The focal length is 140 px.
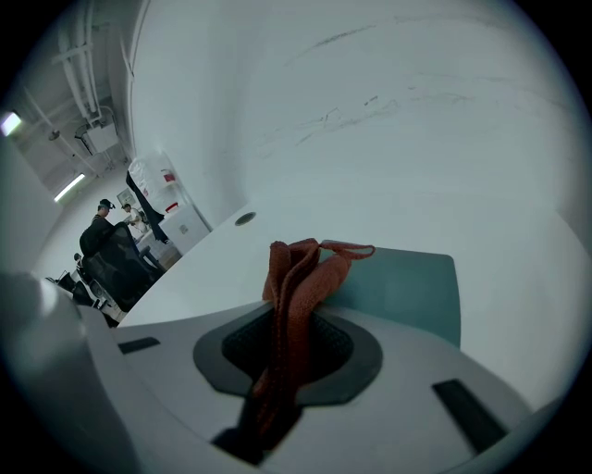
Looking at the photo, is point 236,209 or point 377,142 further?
point 236,209

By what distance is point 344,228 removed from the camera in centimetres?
21.3

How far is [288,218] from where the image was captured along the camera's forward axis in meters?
0.303

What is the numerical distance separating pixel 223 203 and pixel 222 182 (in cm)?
13.1

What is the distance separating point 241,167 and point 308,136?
260 millimetres

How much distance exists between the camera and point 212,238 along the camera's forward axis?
1.225ft

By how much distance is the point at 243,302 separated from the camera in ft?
0.559

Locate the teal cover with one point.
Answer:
(407, 287)

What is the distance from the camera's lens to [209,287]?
0.216 metres

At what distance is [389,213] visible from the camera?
0.652 ft

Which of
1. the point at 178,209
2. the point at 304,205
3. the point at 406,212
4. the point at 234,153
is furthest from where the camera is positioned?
the point at 178,209

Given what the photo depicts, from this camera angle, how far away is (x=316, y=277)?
9.7 cm

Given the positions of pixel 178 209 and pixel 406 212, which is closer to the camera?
pixel 406 212

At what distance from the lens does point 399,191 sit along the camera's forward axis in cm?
23.1

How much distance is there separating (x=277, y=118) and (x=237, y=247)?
304 mm

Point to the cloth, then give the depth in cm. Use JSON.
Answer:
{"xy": [301, 273], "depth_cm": 10.1}

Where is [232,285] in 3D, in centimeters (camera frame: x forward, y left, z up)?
(20.2, 9.9, -8.3)

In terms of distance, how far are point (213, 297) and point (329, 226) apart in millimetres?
224

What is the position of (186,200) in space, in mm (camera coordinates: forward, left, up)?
(911, 846, 253)
